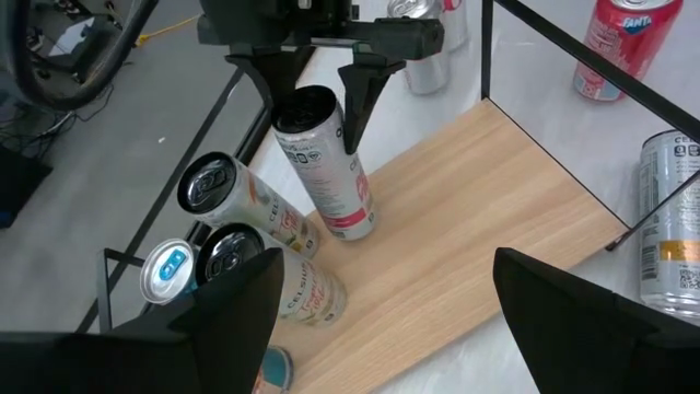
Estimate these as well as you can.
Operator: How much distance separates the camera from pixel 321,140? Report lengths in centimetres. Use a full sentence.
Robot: The depth of pixel 321,140 is 24.9cm.
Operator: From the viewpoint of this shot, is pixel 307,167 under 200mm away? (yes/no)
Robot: No.
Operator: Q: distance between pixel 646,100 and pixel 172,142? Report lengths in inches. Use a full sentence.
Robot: The estimated distance from pixel 172,142 to pixel 646,100 is 88.1in.
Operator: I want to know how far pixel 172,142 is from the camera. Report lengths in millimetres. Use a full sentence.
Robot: Measured from the camera, pixel 172,142 is 2056mm away.
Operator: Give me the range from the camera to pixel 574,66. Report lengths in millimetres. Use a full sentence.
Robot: In this image, the depth of pixel 574,66 is roughly 430mm.
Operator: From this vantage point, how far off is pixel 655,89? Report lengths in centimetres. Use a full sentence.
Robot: Seen from the camera, pixel 655,89 lies at a depth of 38.7cm.
